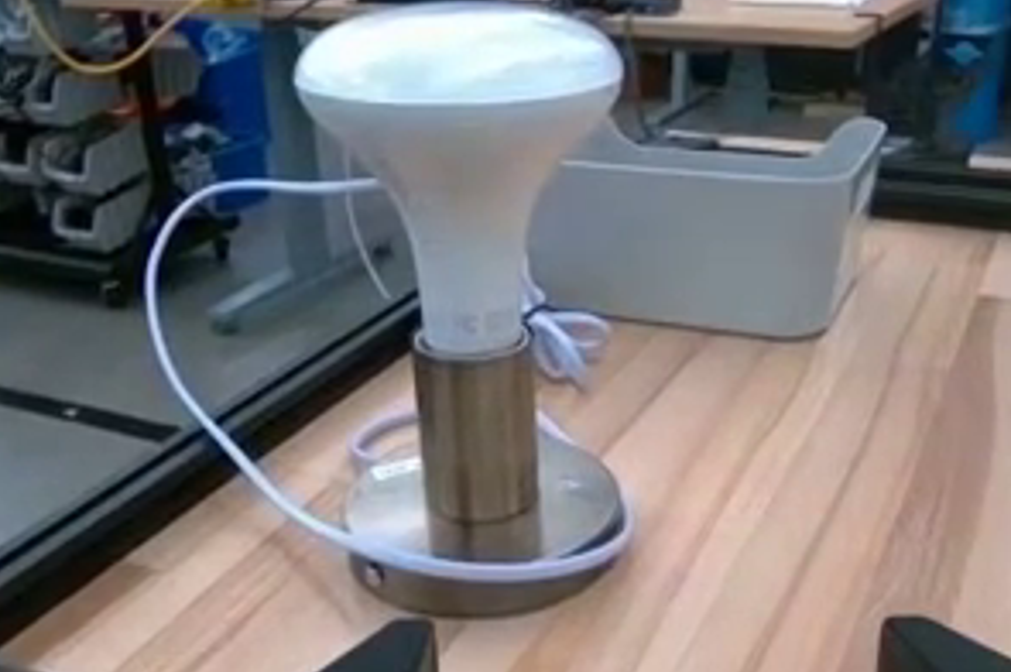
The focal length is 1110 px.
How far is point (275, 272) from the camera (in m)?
3.189
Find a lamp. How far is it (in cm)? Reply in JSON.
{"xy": [457, 90], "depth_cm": 29.2}
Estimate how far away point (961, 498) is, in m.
0.423
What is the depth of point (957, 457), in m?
0.449
